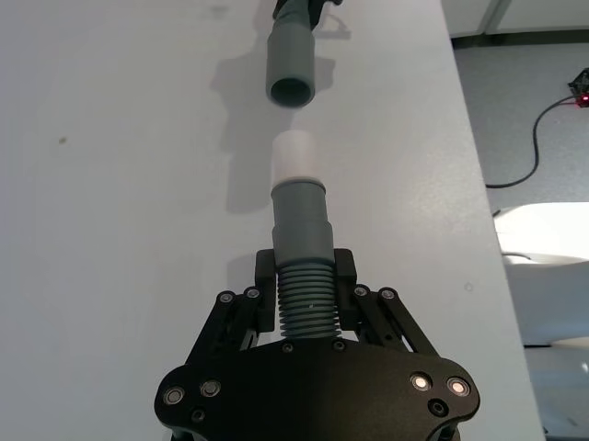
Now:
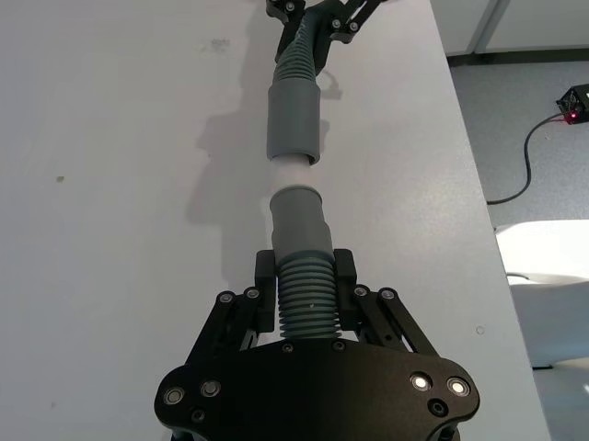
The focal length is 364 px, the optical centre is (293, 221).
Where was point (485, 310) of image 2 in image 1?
[472, 269]
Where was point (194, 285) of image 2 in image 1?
[190, 241]
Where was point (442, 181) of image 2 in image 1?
[434, 146]
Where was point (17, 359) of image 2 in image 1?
[23, 305]
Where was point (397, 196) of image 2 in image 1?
[389, 159]
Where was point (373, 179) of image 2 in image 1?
[366, 143]
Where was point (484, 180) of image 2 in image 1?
[491, 164]
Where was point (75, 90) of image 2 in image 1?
[77, 56]
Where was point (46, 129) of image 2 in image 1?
[49, 93]
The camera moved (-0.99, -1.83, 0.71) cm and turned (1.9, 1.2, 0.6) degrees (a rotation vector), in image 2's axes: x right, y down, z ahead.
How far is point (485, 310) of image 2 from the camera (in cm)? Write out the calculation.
Same point in image 1: (472, 269)
Lens distortion: small
Corrected for the turn = (472, 269) rotated by (-1.9, -1.2, -0.6) degrees = (464, 279)
Shift in y = 279 - 310 = -31 px
Pixels from centre = 279 - 221 = 58 px
Depth = (focal length · move down - pixels from centre · move ahead) / shift = (364 · (-1.83) - 58 · 0.71) / (-31) = (-666.12 - 41.18) / (-31) = -707.3 / (-31) = 22.8 cm
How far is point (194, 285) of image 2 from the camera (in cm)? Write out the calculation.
Same point in image 1: (190, 241)
Lens distortion: small
Corrected for the turn = (190, 241) rotated by (-1.9, -1.2, -0.6) degrees = (182, 254)
Shift in y = 254 - 285 = -31 px
Pixels from centre = 254 - 221 = 33 px
Depth = (focal length · move down - pixels from centre · move ahead) / shift = (364 · (-1.83) - 33 · 0.71) / (-31) = (-666.12 - 23.43) / (-31) = -689.55 / (-31) = 22.2 cm
